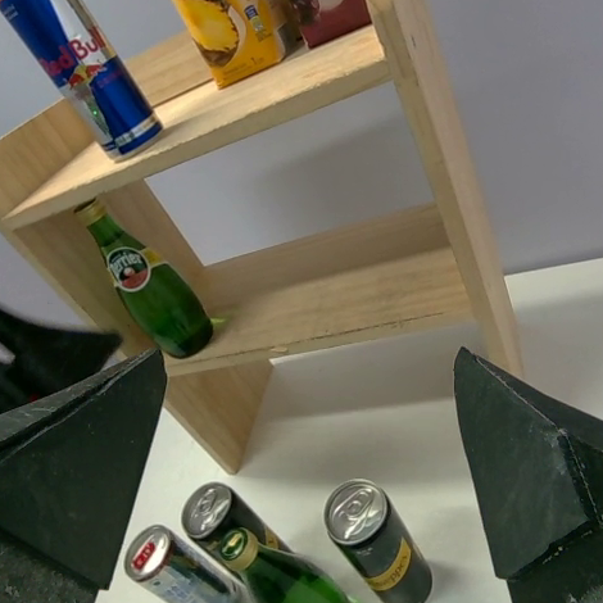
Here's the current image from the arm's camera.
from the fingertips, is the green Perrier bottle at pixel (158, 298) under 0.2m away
no
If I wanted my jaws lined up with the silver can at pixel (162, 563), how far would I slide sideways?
left: 0.146m
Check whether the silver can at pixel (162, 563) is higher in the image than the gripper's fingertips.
no
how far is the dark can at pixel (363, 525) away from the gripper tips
0.290m
